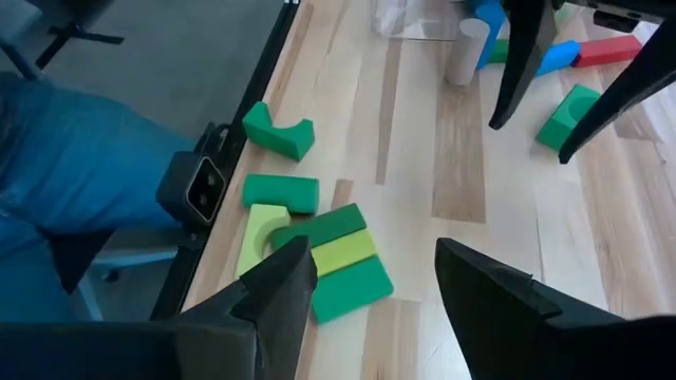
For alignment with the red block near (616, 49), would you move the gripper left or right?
right

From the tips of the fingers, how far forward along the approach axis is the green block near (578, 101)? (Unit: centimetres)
23.7

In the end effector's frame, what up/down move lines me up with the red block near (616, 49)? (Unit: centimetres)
up: 7.3

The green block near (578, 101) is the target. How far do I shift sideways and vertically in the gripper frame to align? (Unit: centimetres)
right: 21.2, up: 2.3

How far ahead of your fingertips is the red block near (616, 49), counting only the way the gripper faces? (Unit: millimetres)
314

